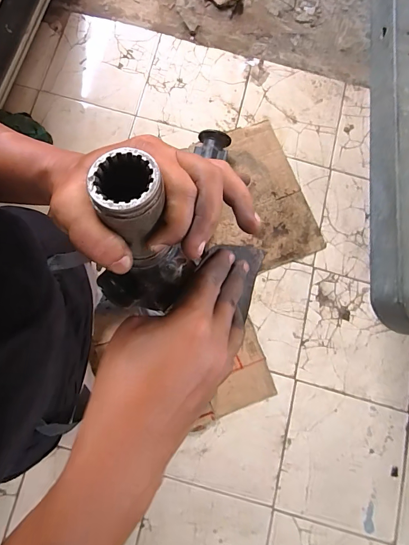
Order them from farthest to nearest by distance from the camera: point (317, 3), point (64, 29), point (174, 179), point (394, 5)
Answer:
point (317, 3) > point (64, 29) > point (394, 5) > point (174, 179)

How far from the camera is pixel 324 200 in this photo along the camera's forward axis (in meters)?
1.436

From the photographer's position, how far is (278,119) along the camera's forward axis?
56.33 inches

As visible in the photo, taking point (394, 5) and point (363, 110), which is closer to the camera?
point (394, 5)

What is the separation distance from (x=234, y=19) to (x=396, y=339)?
1.425 metres

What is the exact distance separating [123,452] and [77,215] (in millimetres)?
127

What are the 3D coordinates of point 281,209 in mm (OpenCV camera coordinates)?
(286, -259, 1394)

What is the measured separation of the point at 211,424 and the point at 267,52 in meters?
1.479

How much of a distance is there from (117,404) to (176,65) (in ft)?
5.012

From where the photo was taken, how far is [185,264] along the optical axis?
253 millimetres

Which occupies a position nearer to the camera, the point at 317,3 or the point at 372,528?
the point at 372,528

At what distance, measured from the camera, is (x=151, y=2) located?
4.502 ft

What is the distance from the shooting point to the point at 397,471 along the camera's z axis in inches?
53.61

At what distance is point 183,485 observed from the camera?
129.3cm

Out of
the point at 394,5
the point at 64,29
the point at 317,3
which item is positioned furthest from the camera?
the point at 317,3

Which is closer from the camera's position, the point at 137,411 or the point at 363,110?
the point at 137,411

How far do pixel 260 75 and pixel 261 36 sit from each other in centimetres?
19.3

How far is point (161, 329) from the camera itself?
216 mm

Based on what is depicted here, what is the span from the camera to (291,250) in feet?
4.555

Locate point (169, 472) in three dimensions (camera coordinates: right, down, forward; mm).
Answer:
(-132, 636, 1284)

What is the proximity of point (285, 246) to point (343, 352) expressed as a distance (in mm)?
415

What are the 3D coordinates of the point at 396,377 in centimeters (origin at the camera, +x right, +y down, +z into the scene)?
(63.8, 33.3, 138.9)

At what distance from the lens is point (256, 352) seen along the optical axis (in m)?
1.337
